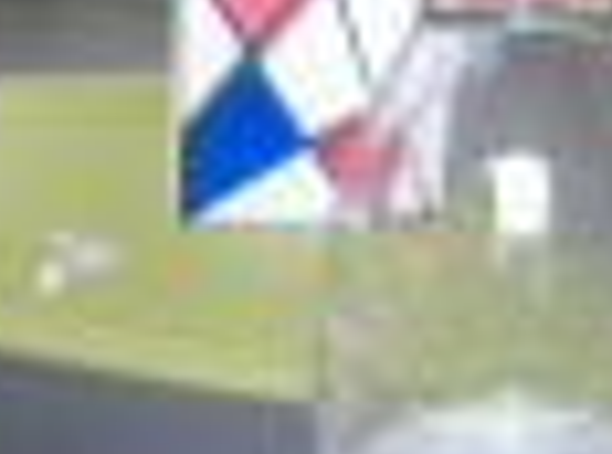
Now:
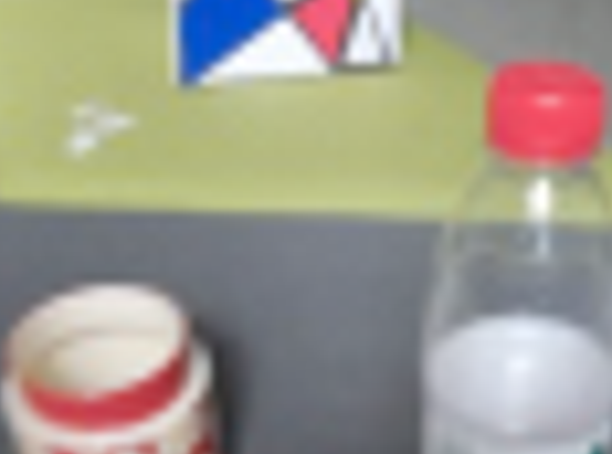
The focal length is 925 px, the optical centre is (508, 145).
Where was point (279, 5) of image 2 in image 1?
[299, 137]
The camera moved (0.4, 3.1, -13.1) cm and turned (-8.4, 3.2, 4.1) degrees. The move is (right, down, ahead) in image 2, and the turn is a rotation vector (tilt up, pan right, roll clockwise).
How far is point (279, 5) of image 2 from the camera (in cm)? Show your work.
Same point in image 1: (299, 137)
Lens distortion: too large to triangulate
Depth by eye: about 81.8 cm
